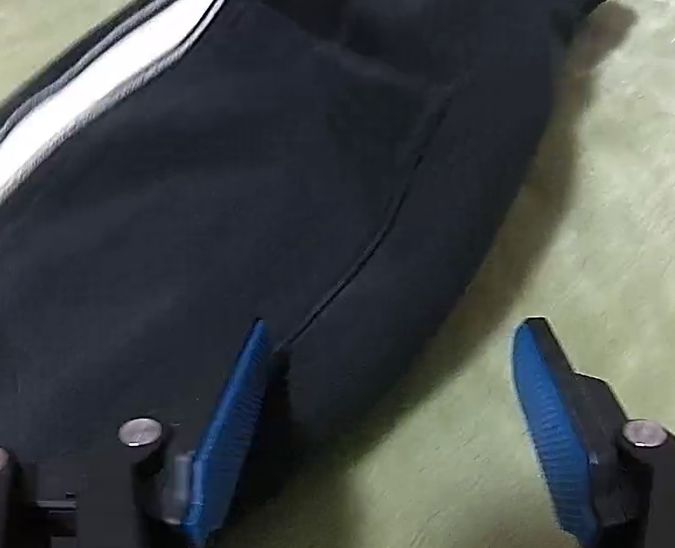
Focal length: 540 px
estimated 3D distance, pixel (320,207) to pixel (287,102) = 0.048 meters
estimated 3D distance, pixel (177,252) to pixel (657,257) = 0.151 meters
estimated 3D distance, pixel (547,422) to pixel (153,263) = 0.138 meters
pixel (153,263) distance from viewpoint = 0.180 meters
